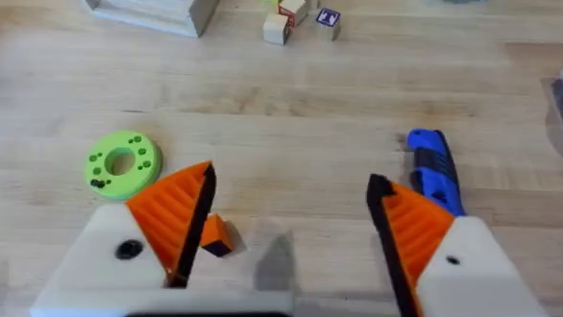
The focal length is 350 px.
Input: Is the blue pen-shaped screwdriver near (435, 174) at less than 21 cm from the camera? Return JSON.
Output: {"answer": false}
